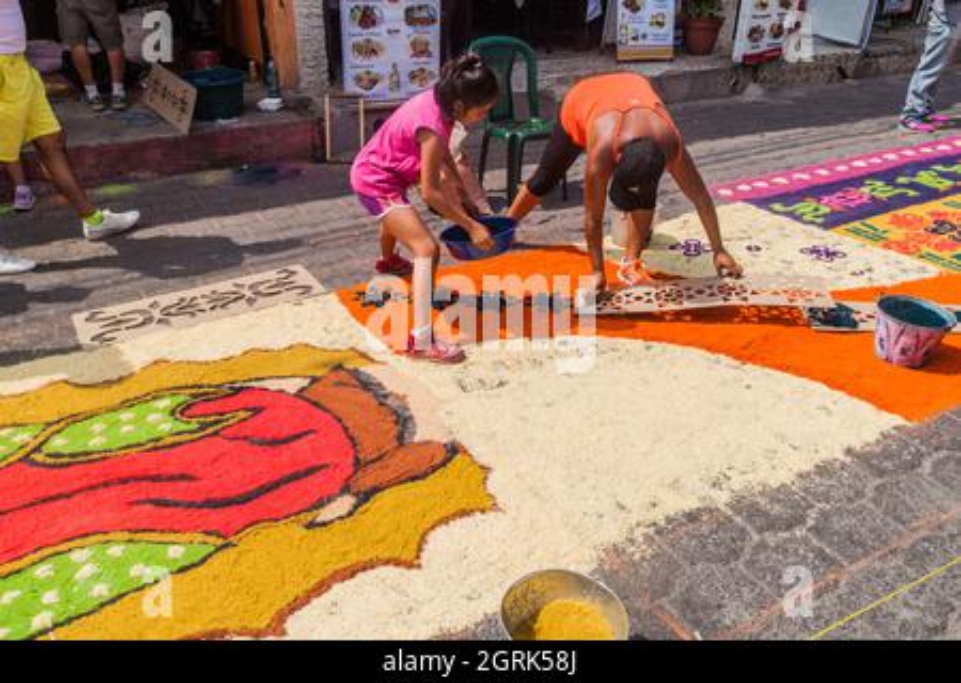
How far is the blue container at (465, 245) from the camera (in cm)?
402.0
